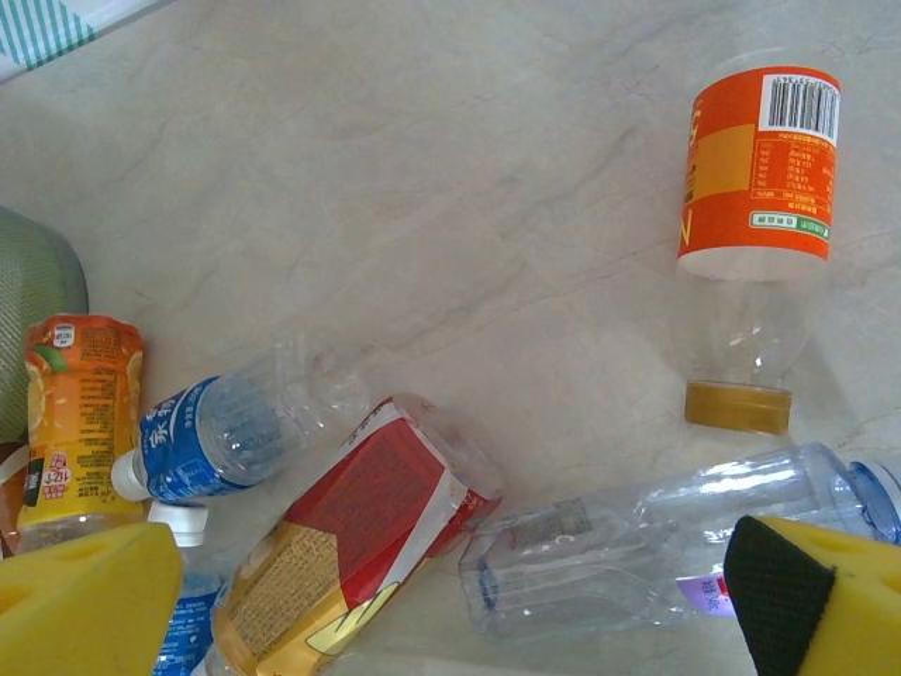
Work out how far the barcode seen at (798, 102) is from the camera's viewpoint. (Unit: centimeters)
21.8 centimeters.

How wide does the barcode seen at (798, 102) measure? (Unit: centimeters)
2.3 centimeters.

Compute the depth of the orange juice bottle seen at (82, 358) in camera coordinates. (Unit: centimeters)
33.2 centimeters.

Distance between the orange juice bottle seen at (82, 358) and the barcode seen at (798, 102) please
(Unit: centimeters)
39.3 centimeters.

